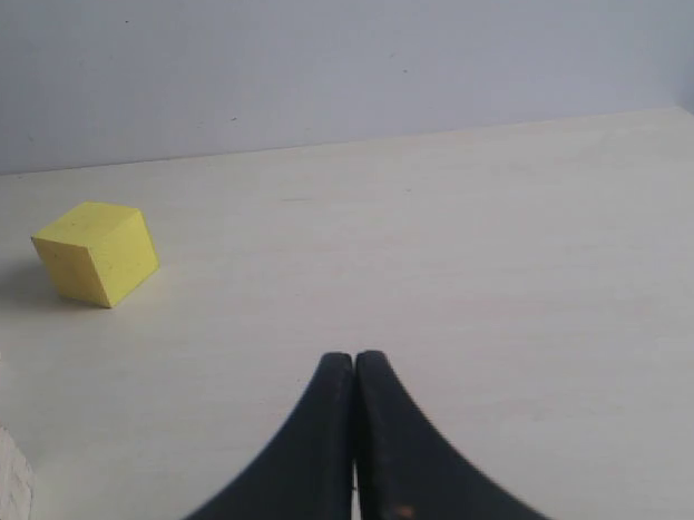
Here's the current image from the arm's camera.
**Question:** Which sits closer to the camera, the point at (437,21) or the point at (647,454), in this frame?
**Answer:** the point at (647,454)

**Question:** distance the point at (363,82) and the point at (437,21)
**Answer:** 0.105 metres

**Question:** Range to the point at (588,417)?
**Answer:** 0.328 metres

